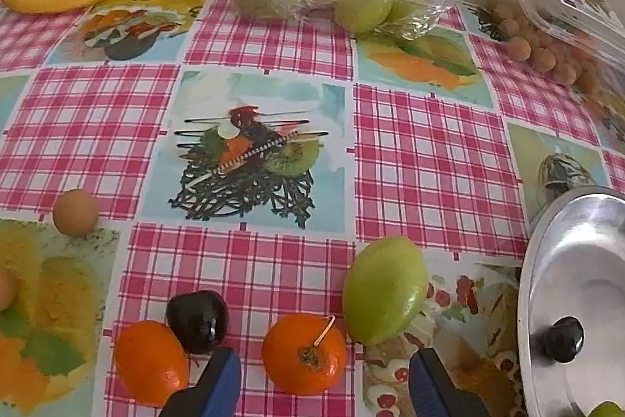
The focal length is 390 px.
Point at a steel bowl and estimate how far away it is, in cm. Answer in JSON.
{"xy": [600, 264], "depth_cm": 24.3}
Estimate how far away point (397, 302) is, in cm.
17.1
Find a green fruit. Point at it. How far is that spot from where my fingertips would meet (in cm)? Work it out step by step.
Where the fingertips would meet: at (320, 353), depth ≈ 13.1 cm
Green fruit: at (386, 278), depth ≈ 17.3 cm
Forward = object depth − fingertip depth = 17.3 − 13.1 = 4.2 cm
Right of the fingertips ≈ 3.0 cm
Down from the fingertips ≈ -2.2 cm
Total distance = √(forward² + right² + down²) = √(4.2² + 3.0² + (-2.2)²) = 5.6 cm
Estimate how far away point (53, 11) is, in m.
0.25
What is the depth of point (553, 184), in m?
0.27
